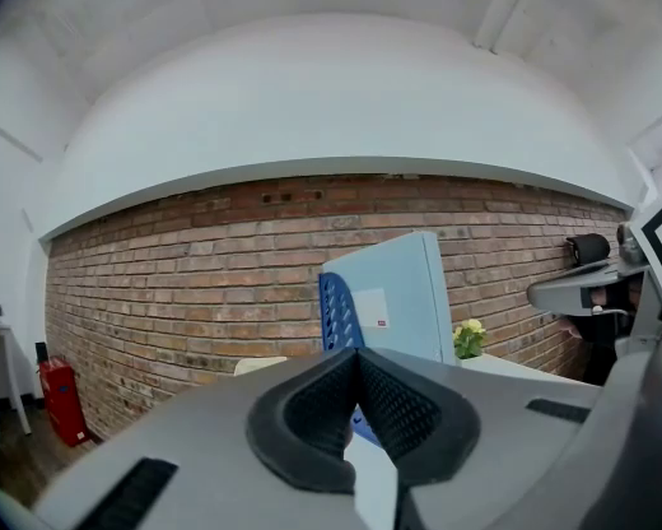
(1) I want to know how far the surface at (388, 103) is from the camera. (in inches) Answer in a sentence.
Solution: The depth is 22.0 inches.
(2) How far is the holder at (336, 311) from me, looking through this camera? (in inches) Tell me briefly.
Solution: 13.5 inches or so.
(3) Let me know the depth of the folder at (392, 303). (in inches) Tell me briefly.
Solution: 9.7 inches, roughly.
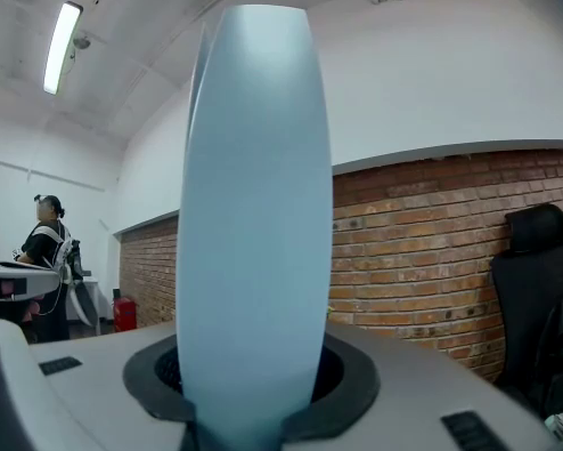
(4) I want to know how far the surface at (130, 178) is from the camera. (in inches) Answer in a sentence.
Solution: The depth is 69.3 inches.
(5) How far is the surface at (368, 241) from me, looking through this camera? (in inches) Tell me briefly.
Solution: 28.4 inches or so.
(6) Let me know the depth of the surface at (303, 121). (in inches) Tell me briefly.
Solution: 2.6 inches, roughly.
